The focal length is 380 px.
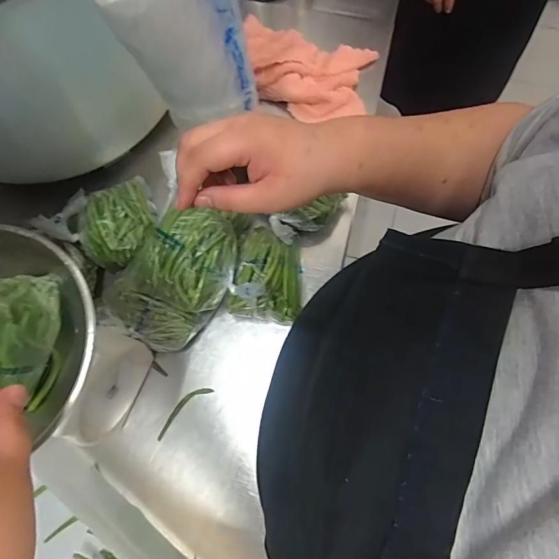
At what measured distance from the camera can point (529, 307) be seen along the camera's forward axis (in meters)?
0.172

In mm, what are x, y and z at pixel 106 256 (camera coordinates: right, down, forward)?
(-206, -27, 454)

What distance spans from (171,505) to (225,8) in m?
0.501

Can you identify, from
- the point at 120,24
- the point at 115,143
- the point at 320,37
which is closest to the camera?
the point at 120,24

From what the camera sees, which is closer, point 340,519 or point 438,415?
point 438,415

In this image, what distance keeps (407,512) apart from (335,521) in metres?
0.053

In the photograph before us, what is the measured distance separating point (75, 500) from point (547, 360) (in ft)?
1.274

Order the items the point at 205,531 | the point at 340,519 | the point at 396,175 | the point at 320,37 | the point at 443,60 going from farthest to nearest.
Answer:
1. the point at 443,60
2. the point at 320,37
3. the point at 205,531
4. the point at 396,175
5. the point at 340,519

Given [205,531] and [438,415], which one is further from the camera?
[205,531]

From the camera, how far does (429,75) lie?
1.058 meters

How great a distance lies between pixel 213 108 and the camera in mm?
349

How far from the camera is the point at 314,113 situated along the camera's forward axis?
0.540 metres

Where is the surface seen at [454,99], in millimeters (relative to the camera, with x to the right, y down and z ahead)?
(543, -561, 1189)

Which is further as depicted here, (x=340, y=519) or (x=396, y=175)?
(x=396, y=175)

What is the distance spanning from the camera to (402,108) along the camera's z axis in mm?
1216

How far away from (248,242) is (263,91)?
24.6 centimetres

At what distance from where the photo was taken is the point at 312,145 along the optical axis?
0.914 ft

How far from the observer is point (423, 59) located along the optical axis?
981mm

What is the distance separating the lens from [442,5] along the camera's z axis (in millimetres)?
747

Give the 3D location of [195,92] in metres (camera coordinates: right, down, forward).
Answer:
(-0.072, -0.161, 0.328)

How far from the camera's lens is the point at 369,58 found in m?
0.561

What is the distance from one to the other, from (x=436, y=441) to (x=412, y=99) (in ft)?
4.034

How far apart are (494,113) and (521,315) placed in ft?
0.823
